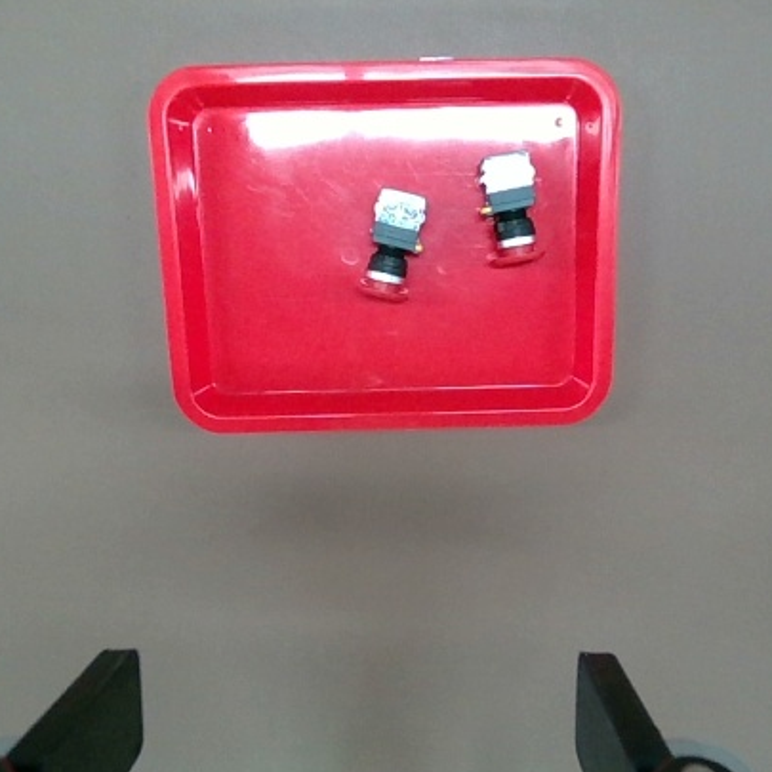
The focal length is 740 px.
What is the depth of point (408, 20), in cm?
53.3
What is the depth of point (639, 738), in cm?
11.7
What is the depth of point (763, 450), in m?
0.608
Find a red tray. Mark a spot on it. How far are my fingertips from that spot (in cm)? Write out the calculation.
Where the fingertips would meet: pixel (361, 668), depth ≈ 16.4 cm
Red tray: pixel (273, 157), depth ≈ 55.1 cm
Forward = object depth − fingertip depth = 55.1 − 16.4 = 38.7 cm
Right of the fingertips ≈ -9.0 cm
Down from the fingertips ≈ -23.6 cm
Total distance = √(forward² + right² + down²) = √(38.7² + (-9.0)² + (-23.6)²) = 46.2 cm
